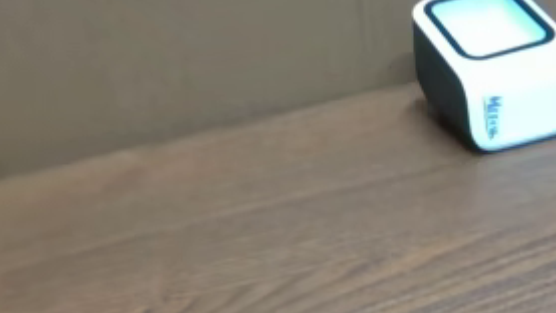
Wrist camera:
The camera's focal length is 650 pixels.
- the spot at pixel 131,127 camera range: 63.4 cm
- the spot at pixel 420,291 camera range: 37.2 cm
- the spot at pixel 546,211 camera range: 42.3 cm
- the spot at pixel 476,275 camera range: 37.7 cm
- the spot at pixel 510,197 camera range: 44.3 cm
